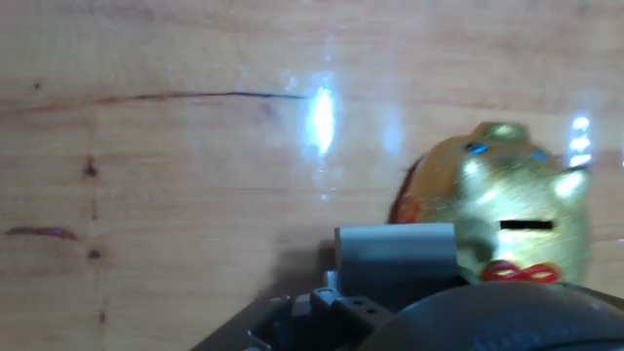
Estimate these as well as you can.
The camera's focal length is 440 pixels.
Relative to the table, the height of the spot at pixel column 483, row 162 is 4 in.
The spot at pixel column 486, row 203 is 4 in above the table.
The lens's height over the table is 15 in.
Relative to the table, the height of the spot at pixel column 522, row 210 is 5 in.
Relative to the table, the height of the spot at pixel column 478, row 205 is 4 in.
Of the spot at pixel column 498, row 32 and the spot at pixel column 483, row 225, the spot at pixel column 483, row 225 is higher.
